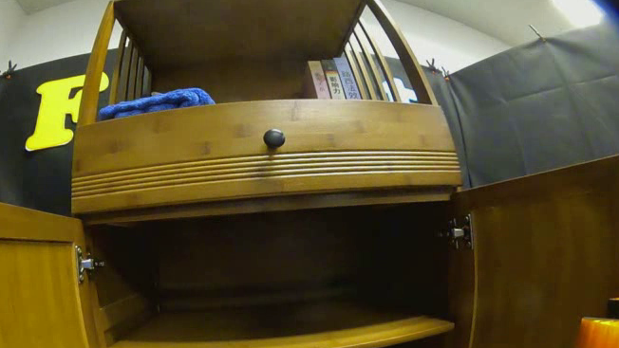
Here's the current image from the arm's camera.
- What's the depth to the shelf at (x=274, y=338)?
- approx. 389 millimetres
- Compute the depth of the towel at (x=155, y=101) in camera coordinates.
- approx. 419 millimetres
- What's the camera depth reading for the shoe cabinet at (x=263, y=172)?
- approx. 370 millimetres
